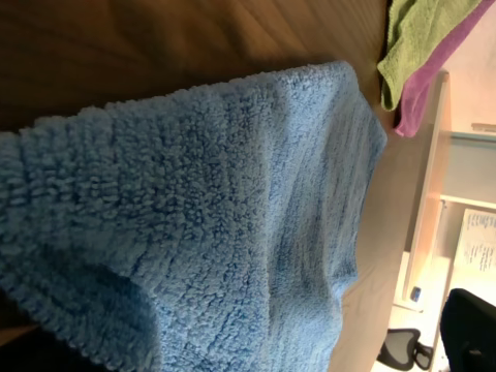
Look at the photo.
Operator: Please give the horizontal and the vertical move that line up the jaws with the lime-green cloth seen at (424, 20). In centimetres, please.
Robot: right by 15.1, up by 7.5
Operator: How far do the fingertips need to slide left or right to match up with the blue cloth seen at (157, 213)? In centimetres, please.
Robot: left by 3.1
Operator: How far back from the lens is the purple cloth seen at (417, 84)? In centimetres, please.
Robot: 44.8
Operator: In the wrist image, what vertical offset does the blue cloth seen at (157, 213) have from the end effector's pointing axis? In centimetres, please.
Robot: up by 2.9
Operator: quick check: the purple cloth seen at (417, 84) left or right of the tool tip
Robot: right
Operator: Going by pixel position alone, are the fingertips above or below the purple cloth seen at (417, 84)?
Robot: below
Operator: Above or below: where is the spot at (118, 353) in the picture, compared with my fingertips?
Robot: below
